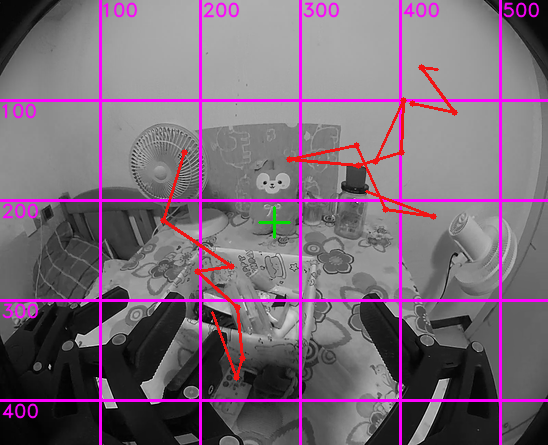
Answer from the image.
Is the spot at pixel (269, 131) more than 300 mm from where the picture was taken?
yes
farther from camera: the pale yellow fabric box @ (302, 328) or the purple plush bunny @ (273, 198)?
the purple plush bunny
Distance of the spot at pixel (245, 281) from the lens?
305 mm
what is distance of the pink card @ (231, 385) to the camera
219 mm
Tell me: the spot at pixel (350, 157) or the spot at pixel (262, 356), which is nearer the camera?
the spot at pixel (262, 356)
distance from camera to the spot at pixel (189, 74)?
475 mm
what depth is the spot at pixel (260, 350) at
211 mm
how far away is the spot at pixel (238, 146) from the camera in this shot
593 mm
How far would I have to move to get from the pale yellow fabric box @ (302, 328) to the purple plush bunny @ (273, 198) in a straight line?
373 mm
